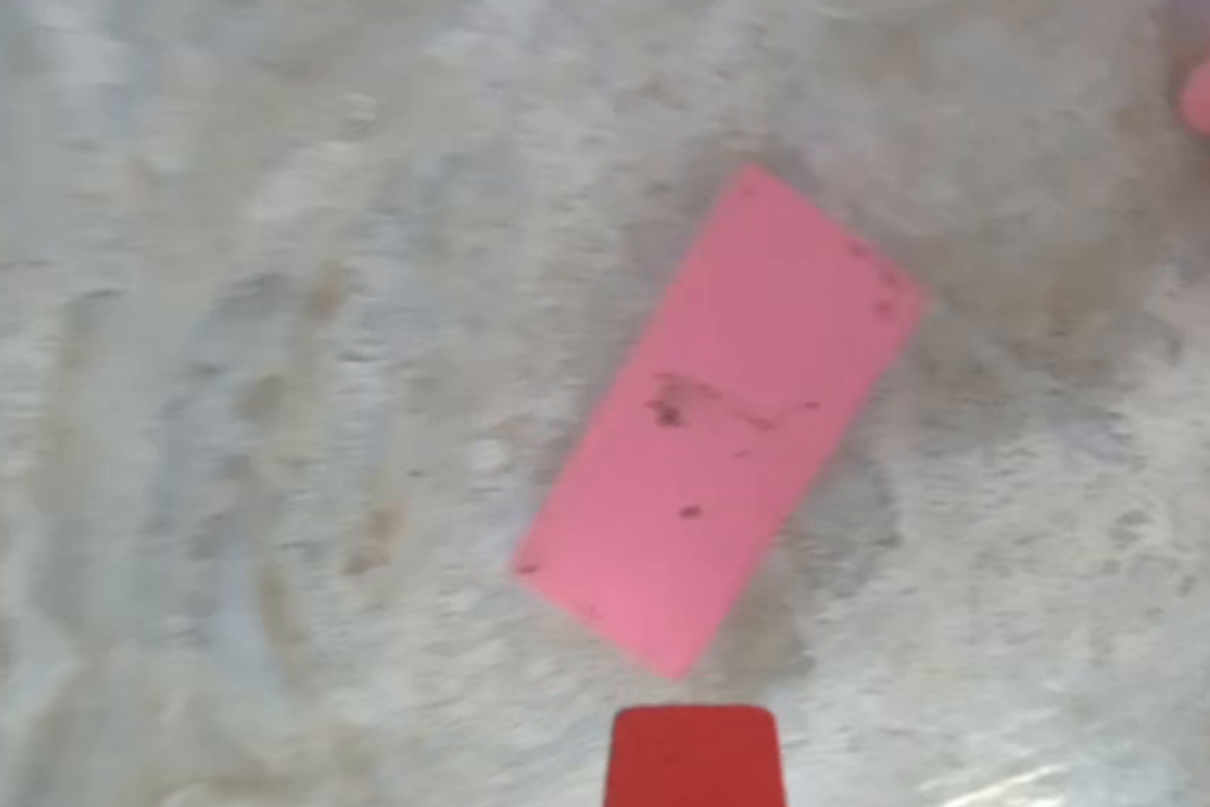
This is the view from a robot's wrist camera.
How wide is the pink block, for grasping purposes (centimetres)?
Just about 2.9 centimeters.
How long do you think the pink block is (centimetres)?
Roughly 6.0 centimeters at its longest.
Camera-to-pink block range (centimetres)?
Estimated at 14.0 centimeters.
